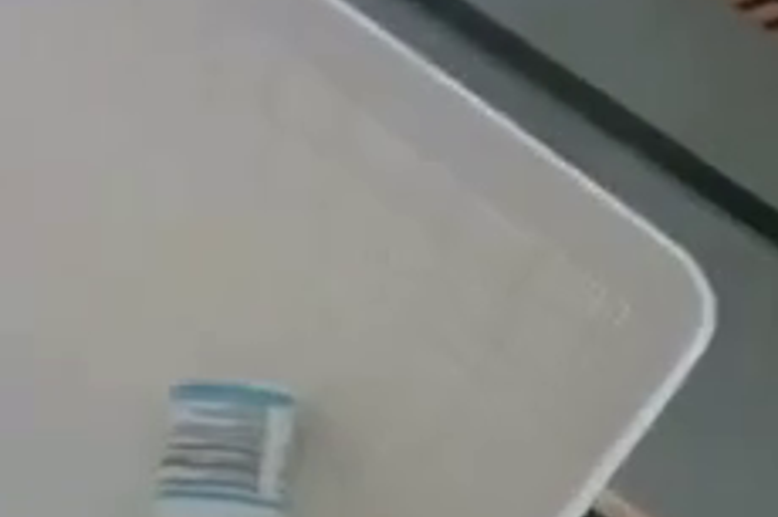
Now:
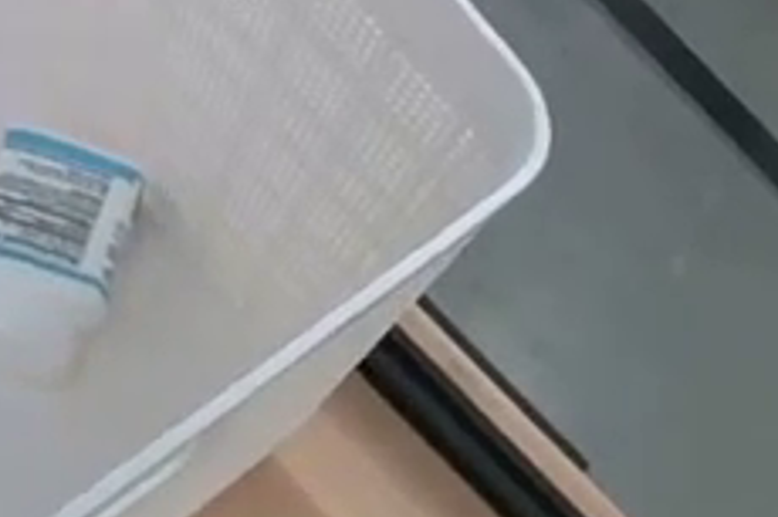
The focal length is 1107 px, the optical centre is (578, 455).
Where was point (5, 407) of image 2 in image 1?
out of view
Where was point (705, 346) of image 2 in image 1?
out of view
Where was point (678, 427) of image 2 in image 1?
out of view
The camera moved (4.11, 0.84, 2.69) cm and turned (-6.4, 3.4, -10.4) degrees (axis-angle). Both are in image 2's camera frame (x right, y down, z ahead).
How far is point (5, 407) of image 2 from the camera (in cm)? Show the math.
Same point in image 1: out of view, so can't triangulate
Estimated depth ≈ 38.4 cm
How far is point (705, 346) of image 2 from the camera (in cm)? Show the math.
Same point in image 1: out of view, so can't triangulate
Estimated depth ≈ 158.5 cm
